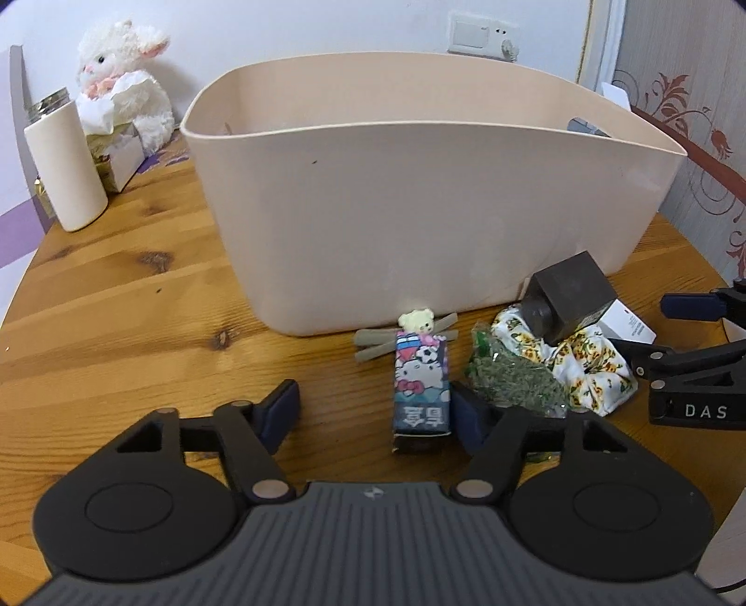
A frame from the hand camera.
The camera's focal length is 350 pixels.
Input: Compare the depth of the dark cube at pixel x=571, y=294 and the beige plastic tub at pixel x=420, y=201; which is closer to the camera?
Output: The beige plastic tub
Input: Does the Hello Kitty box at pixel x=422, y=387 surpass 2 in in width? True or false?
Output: False
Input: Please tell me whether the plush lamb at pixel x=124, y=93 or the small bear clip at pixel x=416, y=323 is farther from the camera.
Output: The plush lamb
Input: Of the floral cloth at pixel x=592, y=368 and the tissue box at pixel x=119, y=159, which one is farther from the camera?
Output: The tissue box
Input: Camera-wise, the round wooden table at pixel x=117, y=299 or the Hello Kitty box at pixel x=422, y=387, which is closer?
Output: The Hello Kitty box
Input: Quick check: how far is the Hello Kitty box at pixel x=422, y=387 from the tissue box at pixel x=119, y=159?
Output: 17.0 in
